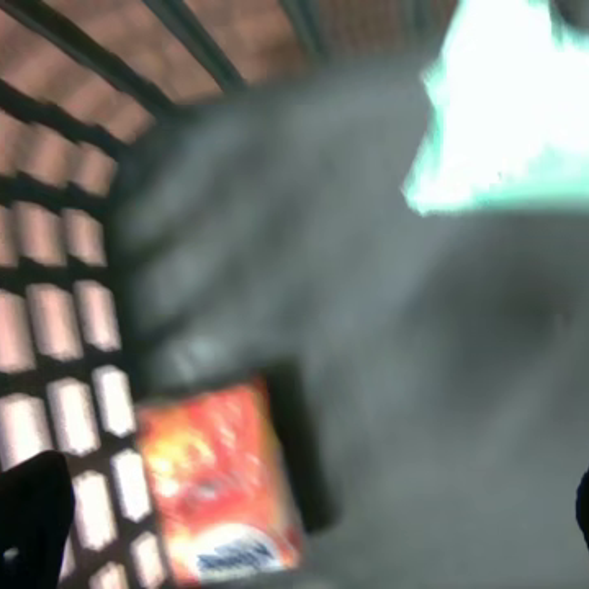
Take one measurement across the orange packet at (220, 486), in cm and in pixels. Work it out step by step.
Real size ≈ 5.1 cm
Edge pixels: (154, 502), (281, 472)
Apparent size = √((281 - 154)² + (502 - 472)²) = 130 px
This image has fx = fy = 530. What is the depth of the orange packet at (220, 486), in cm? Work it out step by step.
Distance = focal length × real size / apparent size = 530 × 5.1 / 130 = 20.8 cm
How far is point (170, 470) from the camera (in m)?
0.204
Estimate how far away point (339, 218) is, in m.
0.224
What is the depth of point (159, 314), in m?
0.235
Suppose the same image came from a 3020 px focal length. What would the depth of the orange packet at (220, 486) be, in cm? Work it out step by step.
Distance = focal length × real size / apparent size = 3020 × 5.1 / 130 = 118.5 cm
